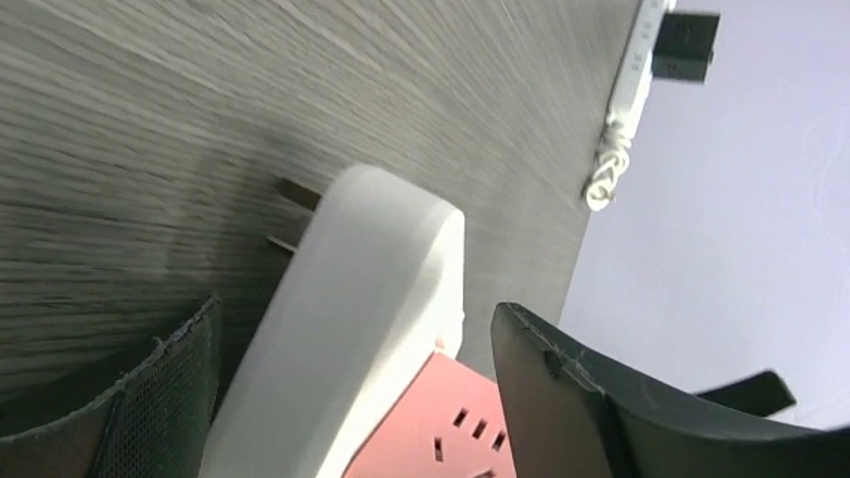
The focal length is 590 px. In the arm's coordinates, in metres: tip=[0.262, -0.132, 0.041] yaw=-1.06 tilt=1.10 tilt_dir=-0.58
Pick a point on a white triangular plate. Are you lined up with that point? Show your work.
White triangular plate: at (344, 356)
Going straight down, the gripper lands at: (361, 310)
Error right in the image: about -0.015 m
Error up in the image: about -0.003 m
Image right, in the arm's axes = (cos(yaw), sin(yaw)) = (cos(-1.06), sin(-1.06)) = (0.489, -0.872)
Image up, in the arm's axes = (-sin(yaw), cos(yaw)) = (0.872, 0.489)
Move = error right * image right + error up * image up = -0.015 * (0.489, -0.872) + (-0.003) * (0.872, 0.489) = (-0.010, 0.012) m
Goal = tip + move = (0.262, -0.132) + (-0.010, 0.012) = (0.252, -0.120) m
Distance to move = sqrt((-0.010)^2 + 0.012^2) = 0.016 m
Lined up (within 0.02 m)? 0.016 < 0.02, so yes
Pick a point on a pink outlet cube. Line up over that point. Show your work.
Pink outlet cube: at (448, 474)
Going straight down, the gripper lands at: (361, 310)
Error right in the image: about 0.003 m
Error up in the image: about -0.048 m
Image right, in the arm's axes = (cos(yaw), sin(yaw)) = (cos(-1.06), sin(-1.06)) = (0.489, -0.872)
Image up, in the arm's axes = (-sin(yaw), cos(yaw)) = (0.872, 0.489)
Move = error right * image right + error up * image up = 0.003 * (0.489, -0.872) + (-0.048) * (0.872, 0.489) = (-0.040, -0.026) m
Goal = tip + move = (0.262, -0.132) + (-0.040, -0.026) = (0.222, -0.158) m
Distance to move = sqrt((-0.040)^2 + (-0.026)^2) = 0.048 m
Lined up to begin with (within 0.02 m)? 0.048 >= 0.02, so no
